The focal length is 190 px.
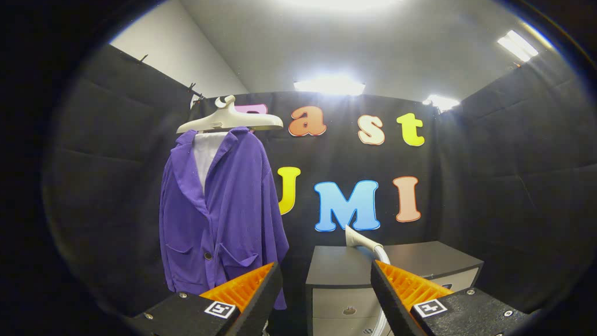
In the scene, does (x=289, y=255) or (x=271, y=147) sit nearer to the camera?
(x=289, y=255)

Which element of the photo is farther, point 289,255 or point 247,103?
point 247,103

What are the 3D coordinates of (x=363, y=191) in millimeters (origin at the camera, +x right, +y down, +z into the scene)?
(354, 144, 990)

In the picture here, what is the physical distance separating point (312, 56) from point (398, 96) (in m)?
1.700

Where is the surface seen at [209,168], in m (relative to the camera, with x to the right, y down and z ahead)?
(-0.234, -0.005, 0.459)

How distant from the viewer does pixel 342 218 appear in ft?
3.162

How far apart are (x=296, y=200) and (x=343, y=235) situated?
336 mm

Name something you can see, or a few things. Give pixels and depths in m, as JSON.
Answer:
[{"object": "cabinet", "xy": [412, 257], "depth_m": 0.463}]

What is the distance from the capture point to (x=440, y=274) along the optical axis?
1.007 feet

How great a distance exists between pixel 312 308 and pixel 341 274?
0.455ft

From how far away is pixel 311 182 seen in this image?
3.401 ft

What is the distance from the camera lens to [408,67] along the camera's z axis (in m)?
2.148

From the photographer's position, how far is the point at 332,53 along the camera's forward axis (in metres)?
2.304

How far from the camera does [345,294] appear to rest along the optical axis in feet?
1.135

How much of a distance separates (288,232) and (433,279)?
780 mm

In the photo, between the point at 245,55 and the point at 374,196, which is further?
the point at 245,55

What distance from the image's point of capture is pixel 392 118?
3.494 ft

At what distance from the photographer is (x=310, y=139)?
43.35 inches
